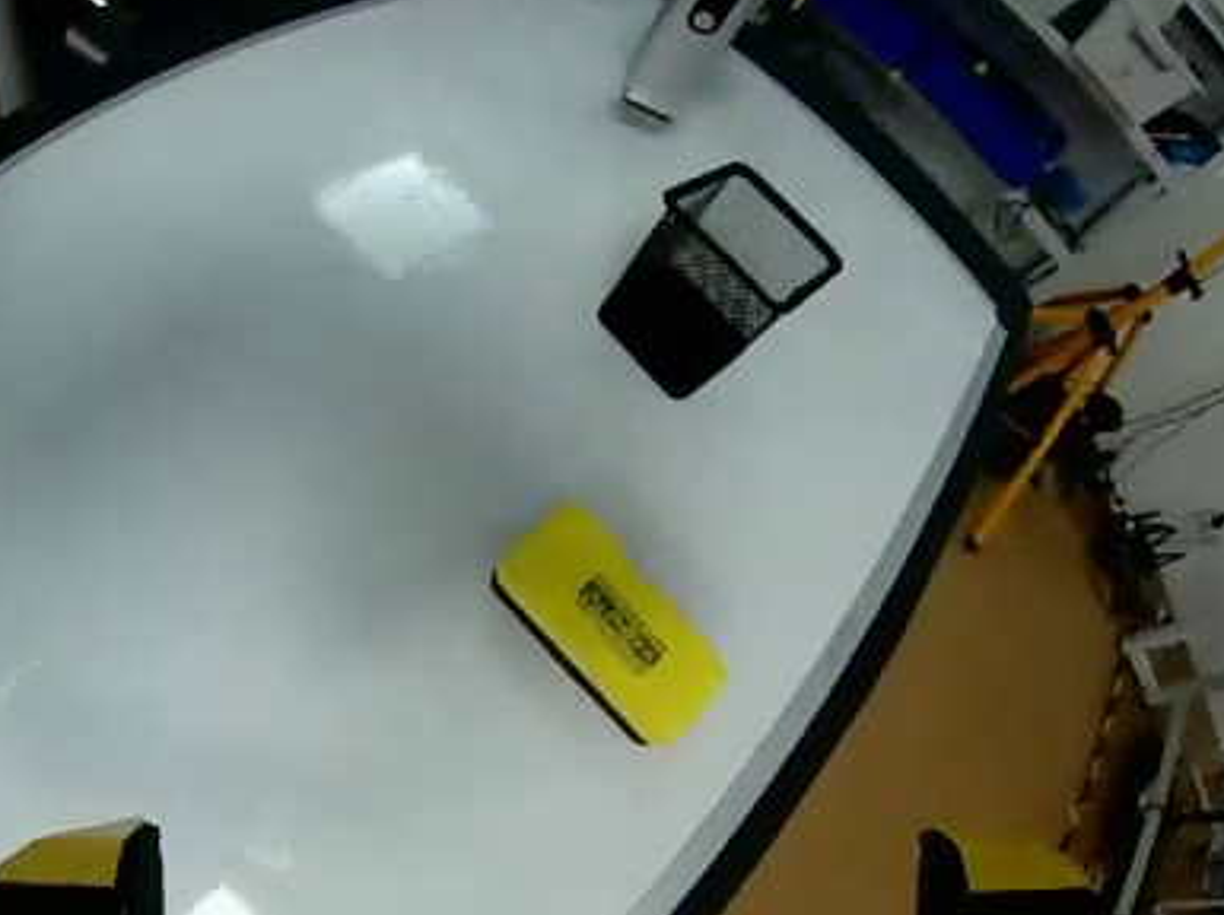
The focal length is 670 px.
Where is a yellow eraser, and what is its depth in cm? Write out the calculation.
Position in the image: (621, 637)
Edges: (527, 534), (697, 719)
Span in the image = √((697 - 527)² + (719 - 534)²) = 251 px
True span ≈ 10.9 cm
Distance from the camera = focal length · true span / span in the image = 670 · 10.9 / 251 = 29.1 cm
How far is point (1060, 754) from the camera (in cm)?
146.4
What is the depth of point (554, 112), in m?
0.408
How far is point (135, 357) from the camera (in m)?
0.277
